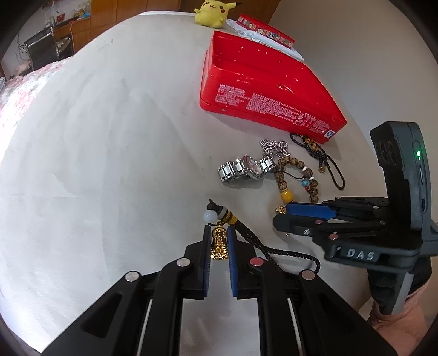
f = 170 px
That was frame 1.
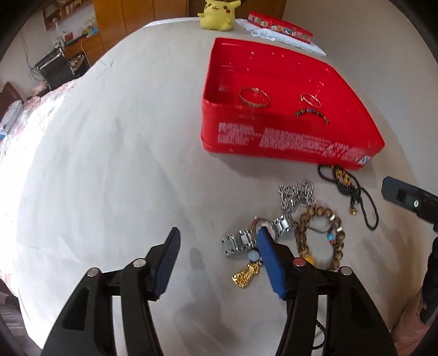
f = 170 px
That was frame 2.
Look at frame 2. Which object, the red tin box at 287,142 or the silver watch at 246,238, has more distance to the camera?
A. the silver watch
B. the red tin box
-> B
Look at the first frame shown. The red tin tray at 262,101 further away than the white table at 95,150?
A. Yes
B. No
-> A
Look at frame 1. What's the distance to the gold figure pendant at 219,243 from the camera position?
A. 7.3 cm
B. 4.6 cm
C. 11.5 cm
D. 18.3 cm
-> C
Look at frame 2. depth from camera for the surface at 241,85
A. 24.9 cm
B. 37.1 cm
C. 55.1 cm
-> A
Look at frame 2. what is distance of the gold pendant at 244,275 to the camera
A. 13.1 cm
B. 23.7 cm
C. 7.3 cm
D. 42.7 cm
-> A
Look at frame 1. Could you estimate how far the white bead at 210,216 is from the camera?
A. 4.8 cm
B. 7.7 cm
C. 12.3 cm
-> C
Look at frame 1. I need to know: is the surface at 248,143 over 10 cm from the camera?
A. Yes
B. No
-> A
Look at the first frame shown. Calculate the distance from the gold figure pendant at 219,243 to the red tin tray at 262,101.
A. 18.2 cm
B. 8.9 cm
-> A
